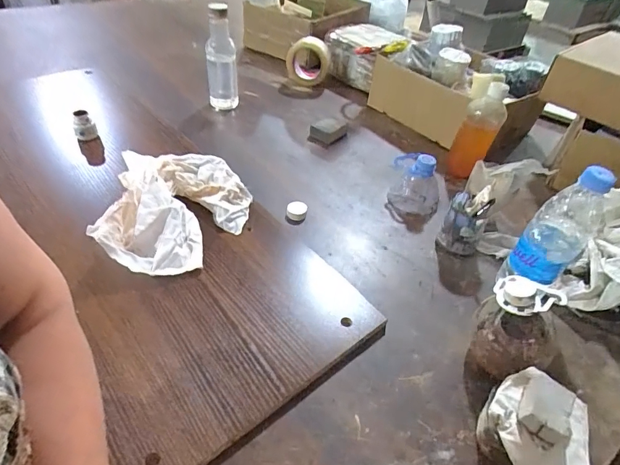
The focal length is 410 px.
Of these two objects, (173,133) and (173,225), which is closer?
(173,225)

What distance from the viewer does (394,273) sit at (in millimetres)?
599

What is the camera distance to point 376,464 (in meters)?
0.411

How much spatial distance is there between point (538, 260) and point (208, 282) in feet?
1.385

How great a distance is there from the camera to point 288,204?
667 mm

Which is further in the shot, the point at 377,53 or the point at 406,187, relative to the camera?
the point at 377,53

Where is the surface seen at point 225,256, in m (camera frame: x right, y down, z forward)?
(-0.119, 0.035, 0.577)

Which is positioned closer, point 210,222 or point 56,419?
point 56,419

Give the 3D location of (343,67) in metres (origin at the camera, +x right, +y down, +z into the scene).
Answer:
(0.084, -0.418, 1.037)

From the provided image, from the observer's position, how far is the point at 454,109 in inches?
37.31

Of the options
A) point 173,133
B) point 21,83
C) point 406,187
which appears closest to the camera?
point 406,187

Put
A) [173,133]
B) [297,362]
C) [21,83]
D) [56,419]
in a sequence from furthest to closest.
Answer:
[21,83]
[173,133]
[297,362]
[56,419]

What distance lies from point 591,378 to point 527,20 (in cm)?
243.0

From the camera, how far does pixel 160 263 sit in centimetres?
55.0

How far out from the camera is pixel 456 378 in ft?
1.597

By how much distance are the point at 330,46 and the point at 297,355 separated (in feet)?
2.828

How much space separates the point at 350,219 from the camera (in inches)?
27.04

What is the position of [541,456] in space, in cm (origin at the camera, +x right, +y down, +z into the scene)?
(20.8, 20.1, 36.6)

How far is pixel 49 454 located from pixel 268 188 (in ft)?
1.622

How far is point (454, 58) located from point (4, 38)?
1.217m

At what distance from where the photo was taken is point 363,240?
655mm

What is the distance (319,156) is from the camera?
2.652 ft

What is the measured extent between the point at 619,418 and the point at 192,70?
1.098 metres
